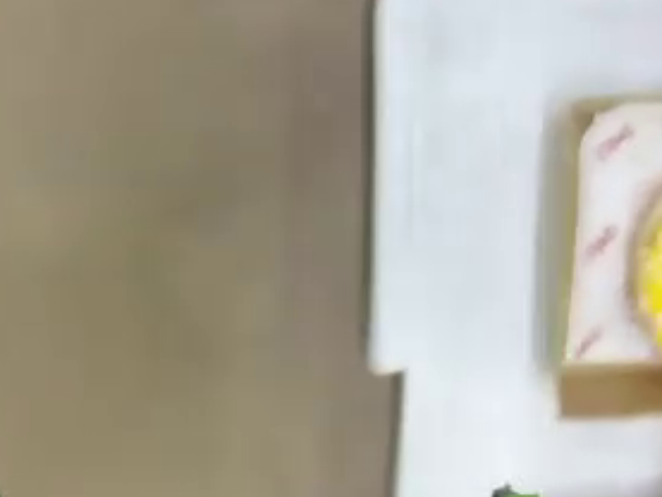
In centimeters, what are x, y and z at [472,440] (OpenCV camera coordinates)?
(6.4, 8.5, 37.8)

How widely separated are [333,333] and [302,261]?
0.034 m

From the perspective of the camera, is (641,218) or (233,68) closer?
(233,68)

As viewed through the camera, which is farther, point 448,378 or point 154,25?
point 448,378

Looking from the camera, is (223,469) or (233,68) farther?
(223,469)

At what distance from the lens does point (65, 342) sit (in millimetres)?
350

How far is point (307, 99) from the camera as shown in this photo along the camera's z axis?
0.346 meters

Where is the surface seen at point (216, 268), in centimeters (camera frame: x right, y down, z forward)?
(-4.7, 0.8, 35.3)

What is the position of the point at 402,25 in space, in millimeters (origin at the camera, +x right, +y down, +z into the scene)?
(28, -84, 321)

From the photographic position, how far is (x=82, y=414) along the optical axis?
0.356 metres

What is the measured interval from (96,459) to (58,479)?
20mm

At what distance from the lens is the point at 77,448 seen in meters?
0.358

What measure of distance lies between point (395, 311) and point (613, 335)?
0.110 metres

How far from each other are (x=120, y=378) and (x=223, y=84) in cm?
13.0

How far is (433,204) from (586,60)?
0.091m

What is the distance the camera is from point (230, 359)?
36.1 cm

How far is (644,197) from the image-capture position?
0.369m

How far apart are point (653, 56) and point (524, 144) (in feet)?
0.241

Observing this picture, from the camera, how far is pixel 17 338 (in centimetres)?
34.6

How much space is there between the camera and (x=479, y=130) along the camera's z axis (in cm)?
35.2

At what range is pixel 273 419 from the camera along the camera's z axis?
0.368 metres
